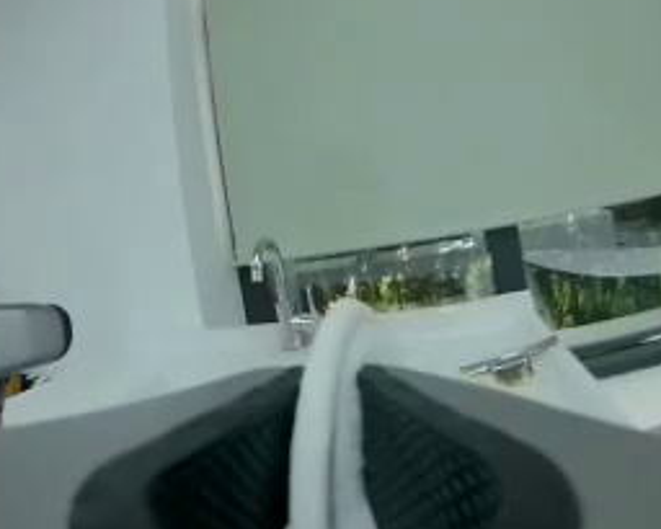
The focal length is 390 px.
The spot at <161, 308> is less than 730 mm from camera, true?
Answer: no
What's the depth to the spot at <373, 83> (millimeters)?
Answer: 949 mm
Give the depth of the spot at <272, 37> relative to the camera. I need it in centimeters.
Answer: 98.7 cm
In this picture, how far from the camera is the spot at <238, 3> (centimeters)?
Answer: 99.0 cm
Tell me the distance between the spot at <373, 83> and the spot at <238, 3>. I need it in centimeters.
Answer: 50.5 cm
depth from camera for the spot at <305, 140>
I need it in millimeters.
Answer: 1022 mm
